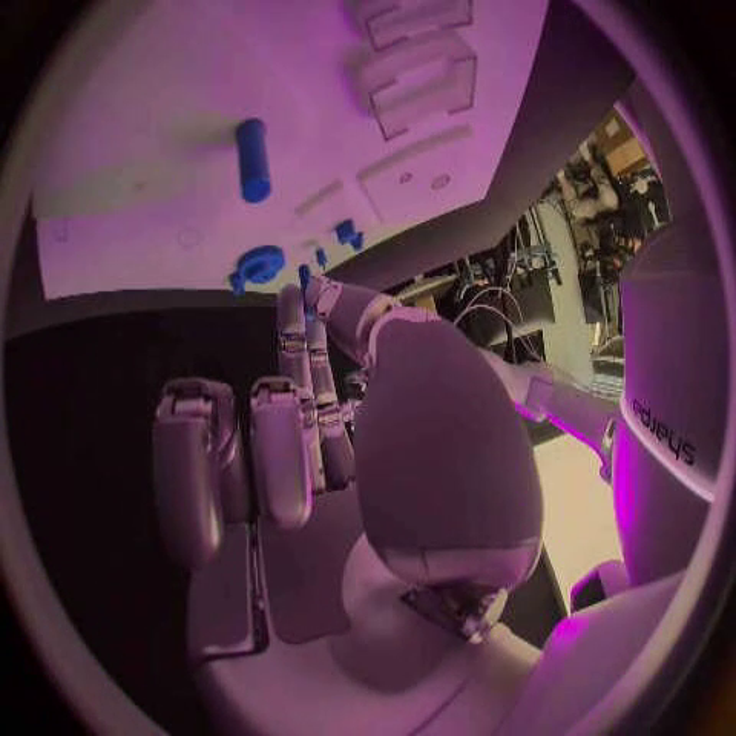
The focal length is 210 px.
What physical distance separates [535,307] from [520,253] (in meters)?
0.328

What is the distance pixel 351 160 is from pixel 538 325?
5.354ft

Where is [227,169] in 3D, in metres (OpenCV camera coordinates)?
(-0.093, -0.109, 0.099)

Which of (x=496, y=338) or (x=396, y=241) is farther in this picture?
(x=496, y=338)

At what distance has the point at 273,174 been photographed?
123mm

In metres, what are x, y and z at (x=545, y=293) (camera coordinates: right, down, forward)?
(1.310, -0.422, 1.105)

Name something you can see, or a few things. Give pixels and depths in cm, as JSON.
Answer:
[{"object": "cylinder", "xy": [252, 160], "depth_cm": 7.5}]

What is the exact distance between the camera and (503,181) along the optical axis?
21.4 cm

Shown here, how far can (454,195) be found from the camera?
0.227 meters

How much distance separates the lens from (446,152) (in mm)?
147

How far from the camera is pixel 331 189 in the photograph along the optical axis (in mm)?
164

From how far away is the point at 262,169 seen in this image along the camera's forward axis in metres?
0.076

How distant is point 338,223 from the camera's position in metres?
0.219

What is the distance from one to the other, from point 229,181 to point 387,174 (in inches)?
5.33

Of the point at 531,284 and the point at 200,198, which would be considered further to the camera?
the point at 531,284

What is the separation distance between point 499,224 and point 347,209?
1.334 ft

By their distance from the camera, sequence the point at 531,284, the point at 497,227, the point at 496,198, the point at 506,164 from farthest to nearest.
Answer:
the point at 531,284 → the point at 497,227 → the point at 496,198 → the point at 506,164

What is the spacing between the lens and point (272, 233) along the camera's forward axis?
0.635 ft
